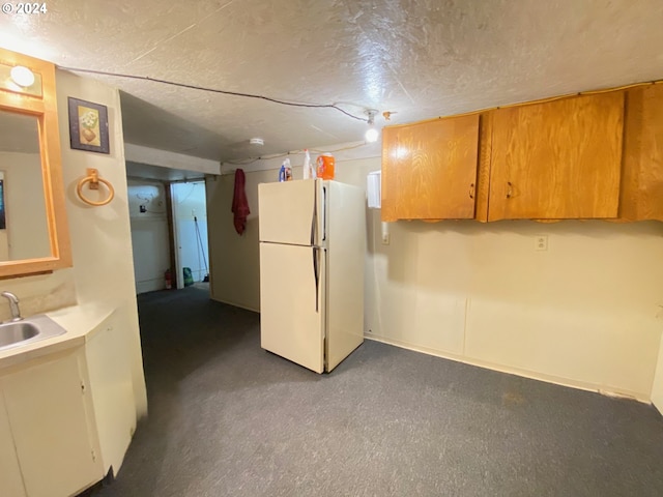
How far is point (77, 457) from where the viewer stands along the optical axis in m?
1.23

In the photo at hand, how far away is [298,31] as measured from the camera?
45.4 inches

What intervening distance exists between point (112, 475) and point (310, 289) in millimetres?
1517

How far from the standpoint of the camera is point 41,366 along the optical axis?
112 cm

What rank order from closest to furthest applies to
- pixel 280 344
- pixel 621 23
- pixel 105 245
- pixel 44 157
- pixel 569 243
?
pixel 621 23 < pixel 44 157 < pixel 105 245 < pixel 569 243 < pixel 280 344

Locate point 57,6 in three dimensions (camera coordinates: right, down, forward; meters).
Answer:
(-0.97, -0.86, 1.00)

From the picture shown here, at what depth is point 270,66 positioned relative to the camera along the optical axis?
4.67ft

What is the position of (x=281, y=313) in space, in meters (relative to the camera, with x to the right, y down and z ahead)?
(-0.45, 0.58, 2.54)

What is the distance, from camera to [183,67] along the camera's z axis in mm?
1423

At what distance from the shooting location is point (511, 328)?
92.5 inches

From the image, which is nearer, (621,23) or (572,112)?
(621,23)

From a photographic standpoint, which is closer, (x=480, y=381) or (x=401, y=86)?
(x=401, y=86)

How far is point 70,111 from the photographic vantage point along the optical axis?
4.90ft

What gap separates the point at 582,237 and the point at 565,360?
38.1 inches

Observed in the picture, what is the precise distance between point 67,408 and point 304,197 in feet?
5.75

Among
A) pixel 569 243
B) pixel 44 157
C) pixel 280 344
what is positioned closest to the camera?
pixel 44 157

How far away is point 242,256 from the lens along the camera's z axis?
400cm

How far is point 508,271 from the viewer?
232cm

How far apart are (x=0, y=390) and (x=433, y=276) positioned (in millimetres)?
2716

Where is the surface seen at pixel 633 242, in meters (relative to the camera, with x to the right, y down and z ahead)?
(2.07, -0.04, 1.93)

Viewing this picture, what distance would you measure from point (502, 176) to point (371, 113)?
102cm

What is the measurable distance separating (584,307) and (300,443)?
7.33 ft

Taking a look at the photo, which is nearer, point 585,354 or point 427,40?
point 427,40
